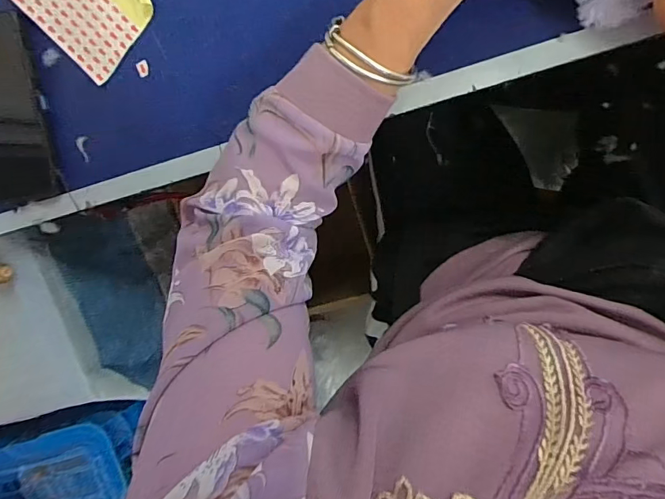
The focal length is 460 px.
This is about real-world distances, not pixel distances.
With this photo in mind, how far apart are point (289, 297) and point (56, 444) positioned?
428 mm

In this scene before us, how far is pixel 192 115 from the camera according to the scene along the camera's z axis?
15.74 inches

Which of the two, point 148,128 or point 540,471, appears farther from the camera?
point 148,128

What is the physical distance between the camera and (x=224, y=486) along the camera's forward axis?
21.8cm

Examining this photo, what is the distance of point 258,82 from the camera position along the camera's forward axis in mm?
377

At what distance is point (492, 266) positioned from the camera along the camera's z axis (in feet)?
1.366

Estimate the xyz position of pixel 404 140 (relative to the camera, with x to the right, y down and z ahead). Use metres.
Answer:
(0.089, -0.134, 0.539)

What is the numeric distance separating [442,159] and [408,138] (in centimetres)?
5.0

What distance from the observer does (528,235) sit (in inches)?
16.94

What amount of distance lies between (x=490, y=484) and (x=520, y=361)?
7.9cm

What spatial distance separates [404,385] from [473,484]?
2.47 inches

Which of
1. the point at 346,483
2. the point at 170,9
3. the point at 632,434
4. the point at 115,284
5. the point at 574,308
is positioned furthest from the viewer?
the point at 115,284

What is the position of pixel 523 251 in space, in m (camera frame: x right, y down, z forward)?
(0.178, 0.001, 0.413)

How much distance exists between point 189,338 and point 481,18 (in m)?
0.290

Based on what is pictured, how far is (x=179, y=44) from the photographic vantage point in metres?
0.382

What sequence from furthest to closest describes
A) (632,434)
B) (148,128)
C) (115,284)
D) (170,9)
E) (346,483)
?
(115,284) > (148,128) > (170,9) > (632,434) > (346,483)

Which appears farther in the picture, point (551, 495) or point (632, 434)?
point (632, 434)

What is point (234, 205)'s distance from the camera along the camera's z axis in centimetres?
31.9

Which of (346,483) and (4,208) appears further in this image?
(4,208)

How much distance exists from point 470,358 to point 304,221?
5.75 inches

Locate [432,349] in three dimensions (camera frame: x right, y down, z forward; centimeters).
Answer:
(6.4, 6.2, 29.1)

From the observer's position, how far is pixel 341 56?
0.942 feet

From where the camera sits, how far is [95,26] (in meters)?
0.399
